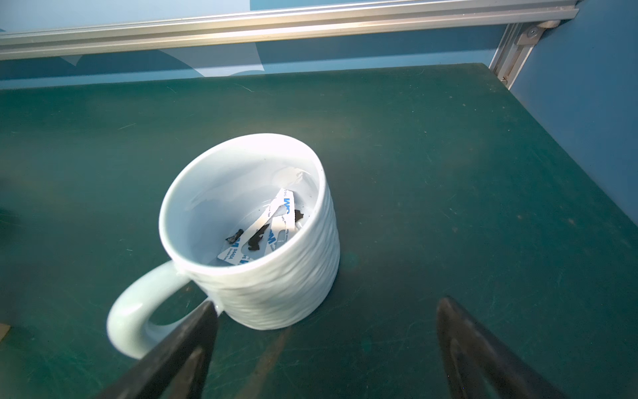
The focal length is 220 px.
[request] from the fingertips, is the white mug near <276, 287> under 0.06 meters away
[reply] yes
